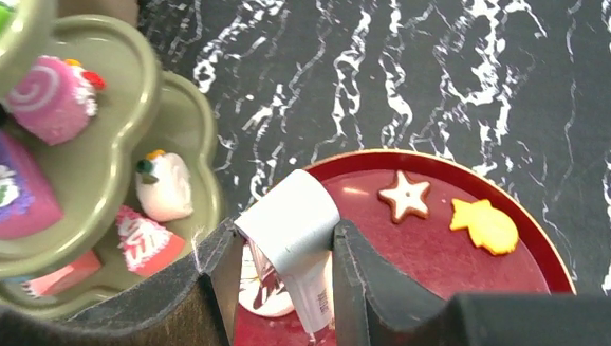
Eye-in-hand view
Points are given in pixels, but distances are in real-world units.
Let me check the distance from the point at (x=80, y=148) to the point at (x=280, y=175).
18.4 cm
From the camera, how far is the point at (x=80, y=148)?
33.9 cm
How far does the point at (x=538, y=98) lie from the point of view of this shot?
44.8 cm
